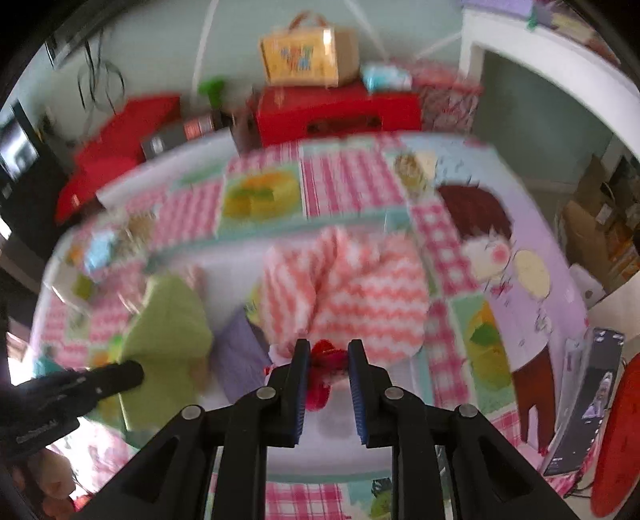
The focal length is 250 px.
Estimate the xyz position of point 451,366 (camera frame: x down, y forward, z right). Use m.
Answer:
(0.074, 0.188, 0.112)

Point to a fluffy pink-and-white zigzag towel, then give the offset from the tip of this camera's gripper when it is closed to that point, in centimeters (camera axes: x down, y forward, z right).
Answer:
(360, 288), offset (-3.1, 7.2, 2.9)

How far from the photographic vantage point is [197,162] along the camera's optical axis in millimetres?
394

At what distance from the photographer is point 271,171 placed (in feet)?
1.090

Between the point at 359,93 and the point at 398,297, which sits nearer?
the point at 398,297

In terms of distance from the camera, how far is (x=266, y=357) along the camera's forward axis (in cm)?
18.9

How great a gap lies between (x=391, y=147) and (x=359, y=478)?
0.415m

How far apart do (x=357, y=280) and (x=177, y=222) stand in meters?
0.284

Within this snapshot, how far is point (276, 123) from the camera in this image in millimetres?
394

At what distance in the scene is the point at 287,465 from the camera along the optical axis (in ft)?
0.533

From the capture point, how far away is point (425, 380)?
16.6 centimetres

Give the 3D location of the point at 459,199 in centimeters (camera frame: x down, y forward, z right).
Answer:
(-10.7, 27.2, 17.5)

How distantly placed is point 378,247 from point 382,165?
187 mm

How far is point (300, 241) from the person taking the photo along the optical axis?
26.3 cm

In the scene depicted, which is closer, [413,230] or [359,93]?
[413,230]

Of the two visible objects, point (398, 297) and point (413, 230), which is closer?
point (398, 297)

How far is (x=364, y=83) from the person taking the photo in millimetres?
404

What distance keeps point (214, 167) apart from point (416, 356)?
0.409 metres
